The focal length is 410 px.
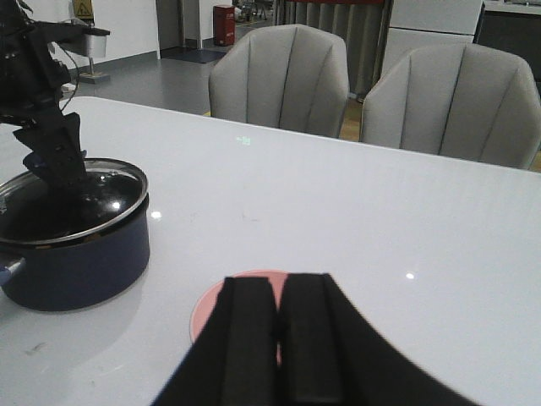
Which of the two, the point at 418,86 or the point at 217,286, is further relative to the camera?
the point at 418,86

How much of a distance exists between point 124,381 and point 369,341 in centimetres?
35.9

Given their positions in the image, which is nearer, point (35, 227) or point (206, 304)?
point (206, 304)

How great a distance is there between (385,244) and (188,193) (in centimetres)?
32.3

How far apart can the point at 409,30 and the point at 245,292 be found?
2360 mm

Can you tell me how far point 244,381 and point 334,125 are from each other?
1.14 meters

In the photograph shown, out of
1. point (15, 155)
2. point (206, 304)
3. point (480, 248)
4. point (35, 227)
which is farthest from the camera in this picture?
point (15, 155)

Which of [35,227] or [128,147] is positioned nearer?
[35,227]

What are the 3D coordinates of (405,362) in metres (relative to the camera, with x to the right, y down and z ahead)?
(0.024, 0.031, 0.076)

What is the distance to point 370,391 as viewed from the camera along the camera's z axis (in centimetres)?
6.8

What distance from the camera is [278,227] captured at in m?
0.60

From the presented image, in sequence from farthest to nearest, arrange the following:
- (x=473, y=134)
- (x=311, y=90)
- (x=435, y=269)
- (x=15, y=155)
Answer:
(x=311, y=90)
(x=473, y=134)
(x=15, y=155)
(x=435, y=269)

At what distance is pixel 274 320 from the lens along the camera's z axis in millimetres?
97

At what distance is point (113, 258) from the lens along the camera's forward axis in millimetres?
437

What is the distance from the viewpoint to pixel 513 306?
474 millimetres

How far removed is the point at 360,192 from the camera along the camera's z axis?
70.1cm

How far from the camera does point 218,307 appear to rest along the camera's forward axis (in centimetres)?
9.9

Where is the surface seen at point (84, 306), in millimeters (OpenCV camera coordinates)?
(-203, 120, 446)

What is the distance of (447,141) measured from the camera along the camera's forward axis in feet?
3.73

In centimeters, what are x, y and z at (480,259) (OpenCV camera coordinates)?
(27.1, 8.5, 54.8)

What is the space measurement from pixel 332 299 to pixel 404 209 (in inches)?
23.11

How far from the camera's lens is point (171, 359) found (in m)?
0.40

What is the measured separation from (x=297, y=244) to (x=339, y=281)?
8.6cm
